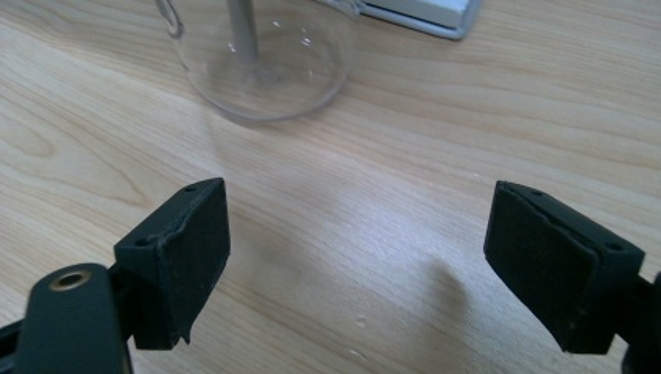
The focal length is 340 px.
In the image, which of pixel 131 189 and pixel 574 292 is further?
pixel 131 189

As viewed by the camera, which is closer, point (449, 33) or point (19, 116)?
point (19, 116)

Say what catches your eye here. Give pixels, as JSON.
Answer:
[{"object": "clear glass jar", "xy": [265, 59]}]

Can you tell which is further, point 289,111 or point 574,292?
point 289,111

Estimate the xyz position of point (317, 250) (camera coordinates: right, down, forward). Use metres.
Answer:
(-0.004, 0.022, 0.117)

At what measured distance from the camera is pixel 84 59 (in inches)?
6.43

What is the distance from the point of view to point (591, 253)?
0.062 m

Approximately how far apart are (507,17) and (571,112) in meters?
0.072

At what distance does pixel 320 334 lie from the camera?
4.07 inches

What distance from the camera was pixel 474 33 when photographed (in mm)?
180

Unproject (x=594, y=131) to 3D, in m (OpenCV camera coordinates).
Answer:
(0.116, -0.024, 0.147)

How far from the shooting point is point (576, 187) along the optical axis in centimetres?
13.3

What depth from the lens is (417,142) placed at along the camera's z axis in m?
0.142

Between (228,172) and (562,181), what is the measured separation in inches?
5.20

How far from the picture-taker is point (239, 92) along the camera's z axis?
154mm

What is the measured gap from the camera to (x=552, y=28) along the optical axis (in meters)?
0.185

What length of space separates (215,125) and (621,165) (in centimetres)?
16.9

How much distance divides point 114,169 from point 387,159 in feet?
0.354
